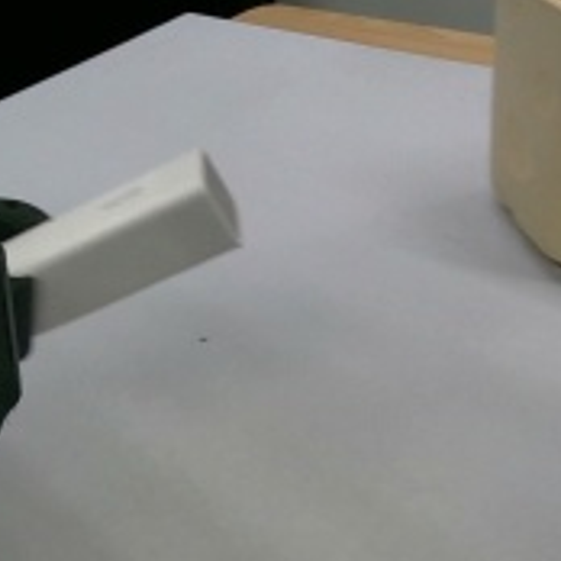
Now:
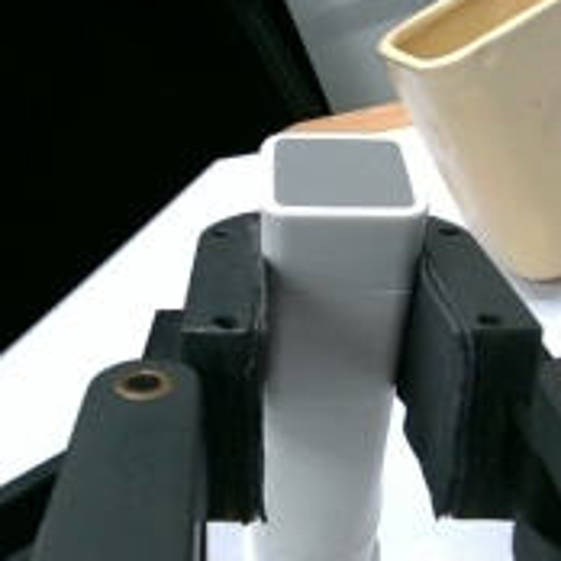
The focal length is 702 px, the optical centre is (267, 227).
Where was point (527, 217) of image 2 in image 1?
out of view
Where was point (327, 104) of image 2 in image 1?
out of view
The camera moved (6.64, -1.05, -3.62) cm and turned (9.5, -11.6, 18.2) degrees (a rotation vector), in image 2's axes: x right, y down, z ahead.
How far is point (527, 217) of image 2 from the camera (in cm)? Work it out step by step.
In image 1: out of view, so can't triangulate
Depth by eye: about 26.5 cm
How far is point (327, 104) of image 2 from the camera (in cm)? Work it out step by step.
In image 1: out of view, so can't triangulate
Depth by eye: about 196.8 cm
